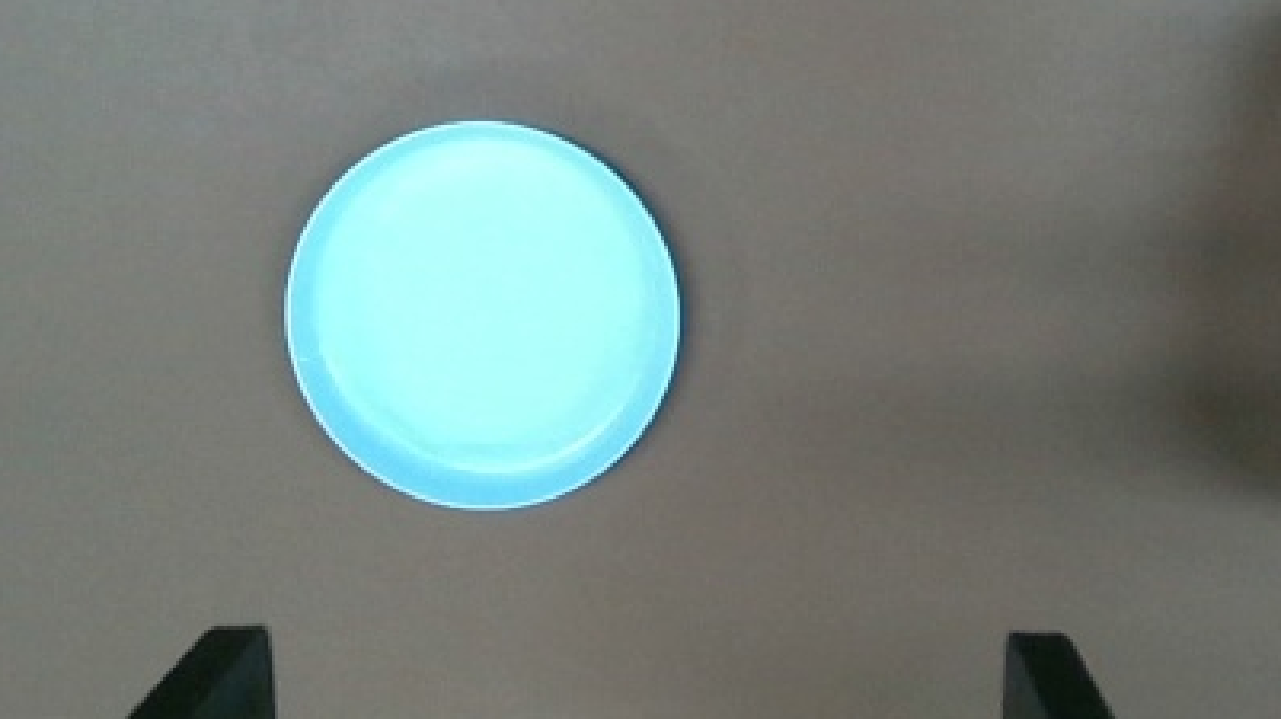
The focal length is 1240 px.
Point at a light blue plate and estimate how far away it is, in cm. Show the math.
Position in the image: (483, 282)
Edges: (285, 314), (678, 314)
Size in the image = 678 - 285 = 393 px
Actual size: about 18.6 cm
Depth = focal length * actual size / size in the image = 1240 * 18.6 / 393 = 58.7 cm
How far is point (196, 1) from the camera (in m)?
0.586
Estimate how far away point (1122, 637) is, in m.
0.627
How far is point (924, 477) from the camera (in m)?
0.616
